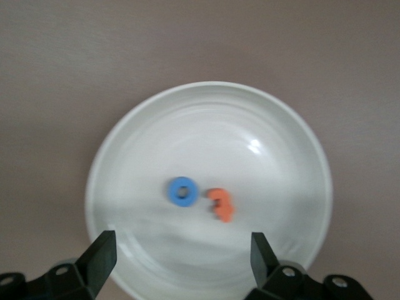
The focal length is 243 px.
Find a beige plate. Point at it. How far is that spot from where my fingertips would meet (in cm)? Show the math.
Where the fingertips would meet: at (185, 239), depth: about 16.4 cm
Beige plate: at (206, 112), depth: about 20.3 cm
Ahead = object depth - fingertip depth = 20.3 - 16.4 = 3.9 cm
Right of the fingertips: about 1.5 cm
Down from the fingertips: about -9.2 cm
Distance = sqrt(ahead^2 + right^2 + down^2) = sqrt(3.9^2 + 1.5^2 + (-9.2)^2) = 10.1 cm
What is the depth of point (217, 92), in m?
0.19
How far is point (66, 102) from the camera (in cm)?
20.3
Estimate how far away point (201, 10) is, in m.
0.20
